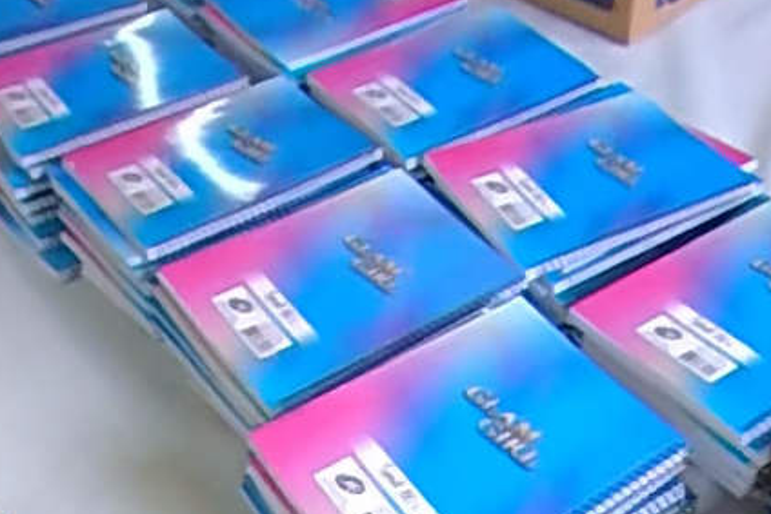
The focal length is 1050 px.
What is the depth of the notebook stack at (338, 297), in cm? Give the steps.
Opposite edges: (193, 351), (457, 216)
Physical size ≈ 20.2 cm
Size in pixels = √((457 − 193)² + (351 − 216)²) = 297 px
Depth = focal length × physical size ÷ size in pixels = 1050 × 20.2 ÷ 297 = 71.4 cm
